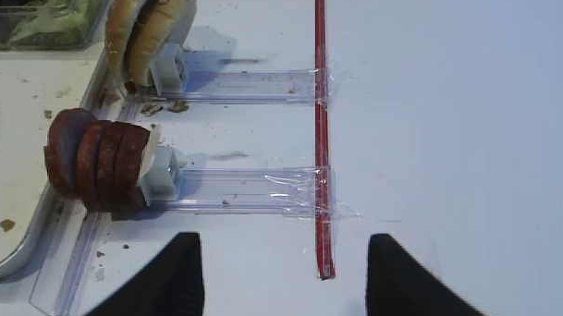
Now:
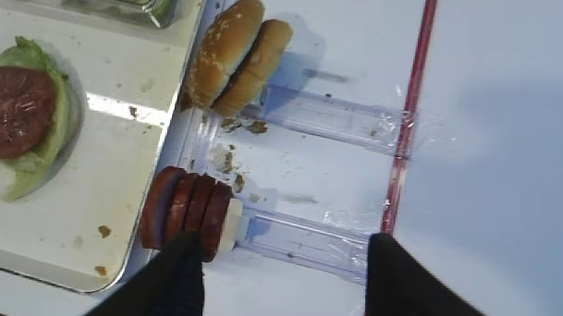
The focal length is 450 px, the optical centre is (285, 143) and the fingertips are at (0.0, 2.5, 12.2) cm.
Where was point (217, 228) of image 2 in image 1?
[136, 155]
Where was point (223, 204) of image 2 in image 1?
[141, 135]
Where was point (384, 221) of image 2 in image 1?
[317, 158]
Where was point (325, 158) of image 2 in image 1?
[250, 118]
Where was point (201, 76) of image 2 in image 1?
[111, 18]
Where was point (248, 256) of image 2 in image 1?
[180, 217]
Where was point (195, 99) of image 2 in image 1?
[108, 50]
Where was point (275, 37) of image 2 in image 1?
out of view
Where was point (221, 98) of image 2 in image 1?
[134, 40]
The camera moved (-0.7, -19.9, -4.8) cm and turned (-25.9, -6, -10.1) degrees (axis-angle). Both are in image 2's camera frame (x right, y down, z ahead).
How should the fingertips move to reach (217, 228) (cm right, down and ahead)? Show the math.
In image 1: (136, 155)
Lens distortion: small
Corrected for the turn = (136, 155) rotated by (25.9, 6, 10.1) degrees = (193, -83)
Shift in y = -83 - 228 = -311 px
Pixels from centre = -83 - 143 = -226 px
Depth = (focal length * move down - pixels from centre * move ahead) / shift = (450 * (-19.9) - (-226) * (-4.8)) / (-311) = (-8955 - 1084.8) / (-311) = -10039.8 / (-311) = 32.3 cm
Right of the camera = (x - centre x) * depth / focal length = (217 - 285) * 32.3 / 450 = -4.9 cm
Down from the camera = (y - centre y) * depth / focal length = (228 - 143) * 32.3 / 450 = 6.1 cm
Offset = (right, down, depth) - fingertips = (-4.9, 6.1, 32.3) - (0.0, 2.5, 12.2) = (-4.9, 3.6, 20.1) cm
Is that point where the fingertips would close? no
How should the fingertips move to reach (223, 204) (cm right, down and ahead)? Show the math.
In image 1: (141, 135)
Lens distortion: small
Corrected for the turn = (141, 135) rotated by (25.9, 6, 10.1) degrees = (200, -106)
Shift in y = -106 - 204 = -310 px
Pixels from centre = -106 - 143 = -249 px
Depth = (focal length * move down - pixels from centre * move ahead) / shift = (450 * (-19.9) - (-249) * (-4.8)) / (-310) = (-8955 - 1195.2) / (-310) = -10150.2 / (-310) = 32.7 cm
Right of the camera = (x - centre x) * depth / focal length = (223 - 285) * 32.7 / 450 = -4.5 cm
Down from the camera = (y - centre y) * depth / focal length = (204 - 143) * 32.7 / 450 = 4.4 cm
Offset = (right, down, depth) - fingertips = (-4.5, 4.4, 32.7) - (0.0, 2.5, 12.2) = (-4.5, 1.9, 20.5) cm
Is that point where the fingertips would close? no
